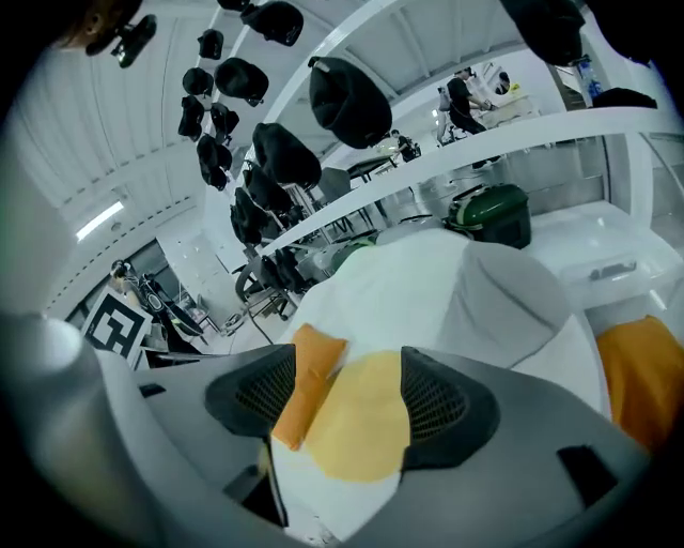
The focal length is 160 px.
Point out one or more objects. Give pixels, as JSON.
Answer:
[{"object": "yellow pillow", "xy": [358, 429]}]

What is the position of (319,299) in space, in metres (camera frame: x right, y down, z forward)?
(-0.098, 0.121, 0.636)

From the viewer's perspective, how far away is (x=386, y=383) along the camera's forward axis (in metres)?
0.347

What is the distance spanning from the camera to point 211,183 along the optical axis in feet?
2.392

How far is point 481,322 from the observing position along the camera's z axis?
0.262 meters

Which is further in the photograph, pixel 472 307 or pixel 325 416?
pixel 325 416

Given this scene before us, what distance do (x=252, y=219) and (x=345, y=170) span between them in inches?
50.42

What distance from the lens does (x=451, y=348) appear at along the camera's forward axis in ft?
1.010

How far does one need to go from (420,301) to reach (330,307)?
32.4 centimetres

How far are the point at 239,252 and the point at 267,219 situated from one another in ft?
12.103

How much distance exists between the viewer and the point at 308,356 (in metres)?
0.437

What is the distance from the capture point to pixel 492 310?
25.0cm

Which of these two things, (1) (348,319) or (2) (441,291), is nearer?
(2) (441,291)

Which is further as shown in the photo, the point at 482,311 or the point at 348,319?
the point at 348,319

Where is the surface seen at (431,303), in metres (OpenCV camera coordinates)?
(0.231, 0.091, 0.390)

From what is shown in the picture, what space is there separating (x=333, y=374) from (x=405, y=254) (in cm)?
45.0

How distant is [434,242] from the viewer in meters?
0.434

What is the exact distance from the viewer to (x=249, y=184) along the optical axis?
52.4 centimetres
